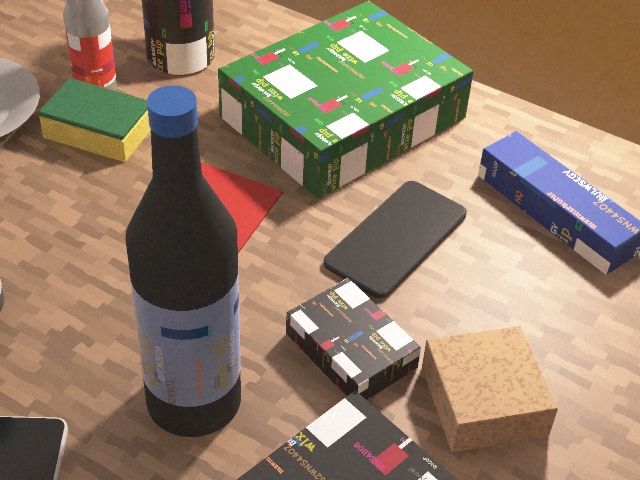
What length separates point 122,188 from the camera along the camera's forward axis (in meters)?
1.045

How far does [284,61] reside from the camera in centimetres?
109.4

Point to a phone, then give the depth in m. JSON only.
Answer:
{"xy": [395, 239], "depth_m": 0.999}

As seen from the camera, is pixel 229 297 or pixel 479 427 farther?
pixel 479 427

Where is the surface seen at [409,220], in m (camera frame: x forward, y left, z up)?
(1.017, -0.083, 0.018)

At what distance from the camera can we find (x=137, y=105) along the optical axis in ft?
3.538

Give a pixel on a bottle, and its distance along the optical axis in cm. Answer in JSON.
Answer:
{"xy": [184, 279], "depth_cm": 72.1}

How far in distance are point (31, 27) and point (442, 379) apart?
65.9cm

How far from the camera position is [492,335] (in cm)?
88.5

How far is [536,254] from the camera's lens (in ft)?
3.293

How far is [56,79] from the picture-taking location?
3.803ft

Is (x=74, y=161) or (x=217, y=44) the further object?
(x=217, y=44)

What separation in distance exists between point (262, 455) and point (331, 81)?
1.316 ft

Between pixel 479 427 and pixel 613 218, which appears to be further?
pixel 613 218

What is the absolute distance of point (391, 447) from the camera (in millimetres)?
822

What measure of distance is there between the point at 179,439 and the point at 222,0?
610mm

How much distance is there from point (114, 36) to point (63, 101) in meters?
0.168

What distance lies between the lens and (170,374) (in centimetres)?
79.6

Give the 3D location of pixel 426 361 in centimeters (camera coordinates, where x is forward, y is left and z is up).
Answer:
(88.8, -8.7, -9.9)
